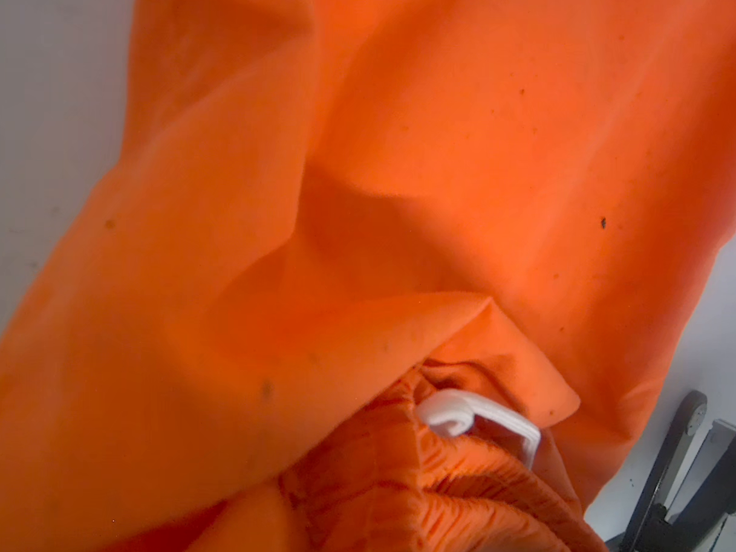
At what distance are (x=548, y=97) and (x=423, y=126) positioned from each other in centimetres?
5.4

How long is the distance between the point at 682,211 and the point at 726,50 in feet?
0.203

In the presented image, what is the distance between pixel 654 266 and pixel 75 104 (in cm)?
23.5

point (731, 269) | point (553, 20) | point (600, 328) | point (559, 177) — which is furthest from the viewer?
point (731, 269)

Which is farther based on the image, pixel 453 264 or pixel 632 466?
pixel 632 466

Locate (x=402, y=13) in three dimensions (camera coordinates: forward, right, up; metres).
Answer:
(0.102, 0.008, 0.058)

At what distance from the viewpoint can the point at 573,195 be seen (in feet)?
0.563

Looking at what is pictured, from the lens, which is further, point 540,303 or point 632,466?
point 632,466

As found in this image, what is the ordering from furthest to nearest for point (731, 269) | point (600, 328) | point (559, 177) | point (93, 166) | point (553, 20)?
point (731, 269), point (600, 328), point (559, 177), point (553, 20), point (93, 166)

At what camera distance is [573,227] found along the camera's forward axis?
0.179 m

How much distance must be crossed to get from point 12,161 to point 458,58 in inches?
4.28

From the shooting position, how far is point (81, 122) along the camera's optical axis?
86 mm

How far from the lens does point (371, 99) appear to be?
0.103 meters

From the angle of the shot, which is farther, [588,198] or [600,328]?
[600,328]

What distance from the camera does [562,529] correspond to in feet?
0.484

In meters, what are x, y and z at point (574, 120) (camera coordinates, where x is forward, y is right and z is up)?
(0.154, 0.071, 0.050)

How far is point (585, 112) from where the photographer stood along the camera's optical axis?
0.155 metres

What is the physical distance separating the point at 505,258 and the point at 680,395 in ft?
0.987

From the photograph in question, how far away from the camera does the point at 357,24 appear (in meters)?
0.097

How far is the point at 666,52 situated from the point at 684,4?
1.5cm

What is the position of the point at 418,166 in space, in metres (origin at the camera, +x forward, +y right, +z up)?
(0.116, 0.013, 0.028)

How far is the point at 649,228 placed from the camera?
203 mm

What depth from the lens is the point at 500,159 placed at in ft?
0.449
